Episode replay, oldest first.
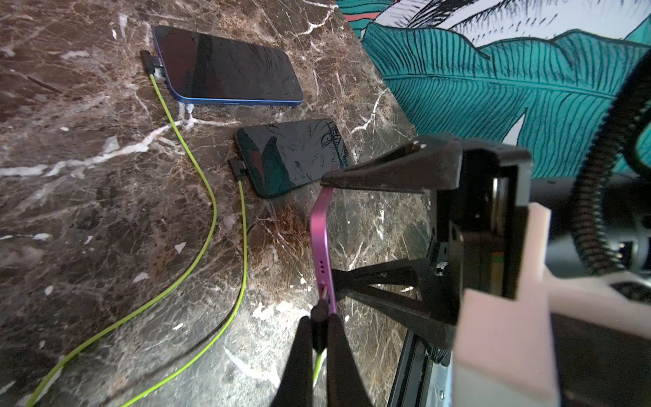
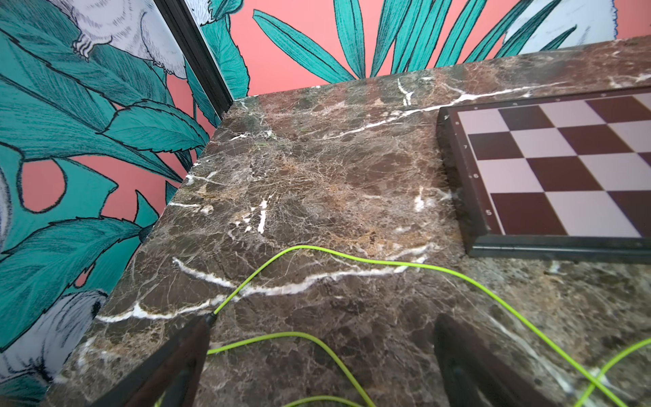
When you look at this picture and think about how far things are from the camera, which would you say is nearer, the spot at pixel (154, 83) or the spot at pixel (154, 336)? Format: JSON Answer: {"value": "spot at pixel (154, 336)"}
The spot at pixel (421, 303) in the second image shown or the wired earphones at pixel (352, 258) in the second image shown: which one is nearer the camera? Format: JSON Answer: {"value": "spot at pixel (421, 303) in the second image shown"}
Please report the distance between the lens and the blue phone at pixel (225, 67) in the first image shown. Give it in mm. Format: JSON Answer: {"value_mm": 234}
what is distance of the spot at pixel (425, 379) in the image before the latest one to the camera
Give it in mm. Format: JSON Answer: {"value_mm": 290}
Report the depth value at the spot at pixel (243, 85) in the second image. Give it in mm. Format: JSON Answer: {"value_mm": 424}
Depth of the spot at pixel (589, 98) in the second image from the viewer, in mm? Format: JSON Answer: {"value_mm": 193}
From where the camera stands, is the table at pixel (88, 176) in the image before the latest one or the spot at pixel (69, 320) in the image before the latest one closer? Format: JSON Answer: {"value": "spot at pixel (69, 320) in the image before the latest one"}
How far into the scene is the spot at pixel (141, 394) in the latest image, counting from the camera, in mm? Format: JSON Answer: {"value_mm": 62}
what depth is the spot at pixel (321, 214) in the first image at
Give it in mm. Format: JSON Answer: {"value_mm": 106}
